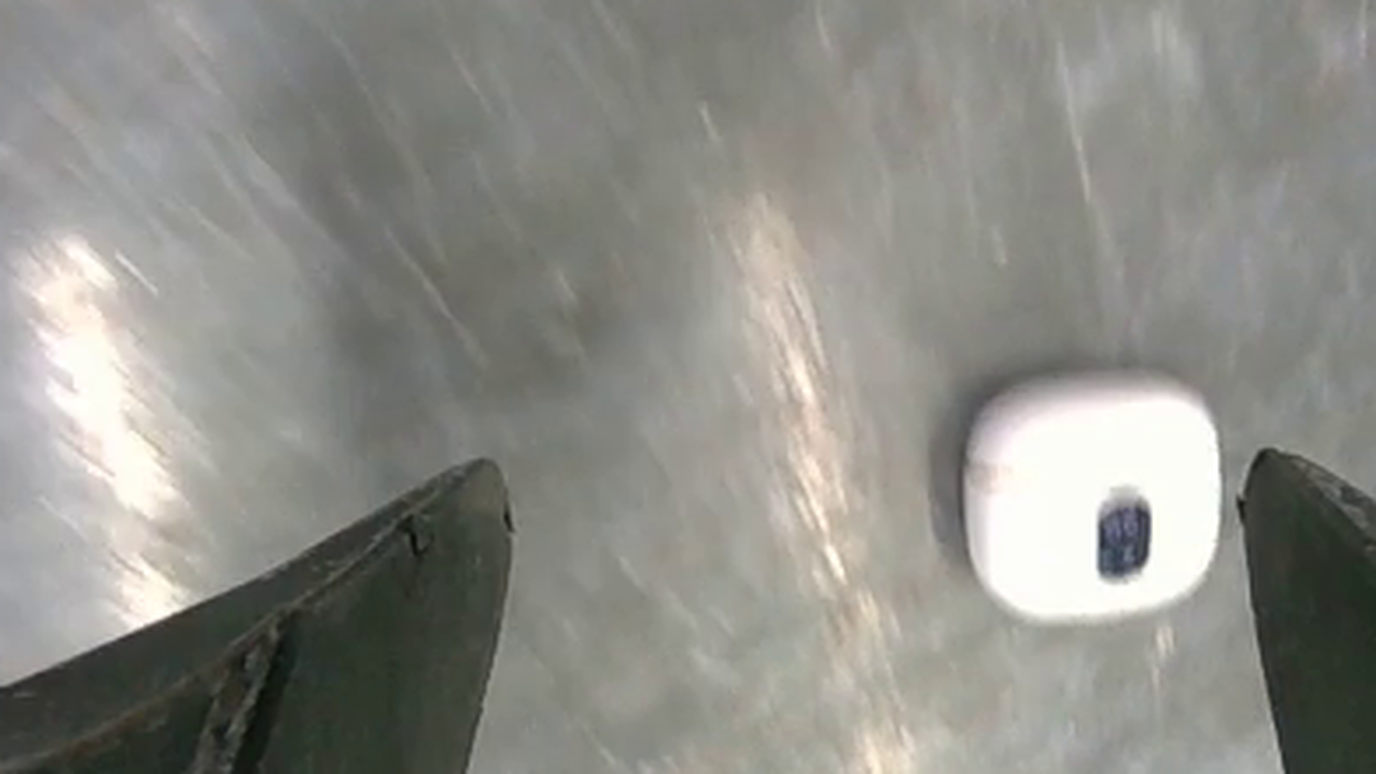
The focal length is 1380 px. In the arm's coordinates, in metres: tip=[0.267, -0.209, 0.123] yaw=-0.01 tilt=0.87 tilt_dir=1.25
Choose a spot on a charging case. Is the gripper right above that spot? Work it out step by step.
Charging case: at (1094, 474)
Spot straight below the gripper: (675, 388)
Gap right in the picture ≈ 0.075 m
Gap up in the picture ≈ -0.017 m
Picture right, in the arm's axes = (cos(yaw), sin(yaw)) = (cos(-0.01), sin(-0.01)) = (1.000, -0.010)
Picture up, in the arm's axes = (-sin(yaw), cos(yaw)) = (0.010, 1.000)
Move = gap right × picture right + gap up × picture up = 0.075 × (1.000, -0.010) + (-0.017) × (0.010, 1.000) = (0.075, -0.018) m
New position = tip + move = (0.267, -0.209) + (0.075, -0.018) = (0.342, -0.227) m
Distance to move = √(0.075² + (-0.018)²) = 0.077 m
Lined up (within 0.02 m)? 0.077 ≥ 0.02, so no
